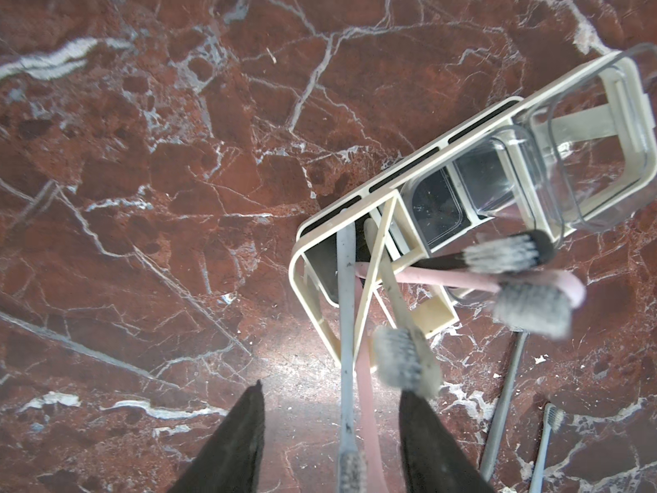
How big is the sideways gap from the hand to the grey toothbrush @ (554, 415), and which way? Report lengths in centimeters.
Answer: right: 23.9 centimeters
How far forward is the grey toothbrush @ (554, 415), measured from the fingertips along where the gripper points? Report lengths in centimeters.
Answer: 12.6 centimeters
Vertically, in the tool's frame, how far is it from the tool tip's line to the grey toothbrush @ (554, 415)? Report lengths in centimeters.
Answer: down: 20.3 centimeters
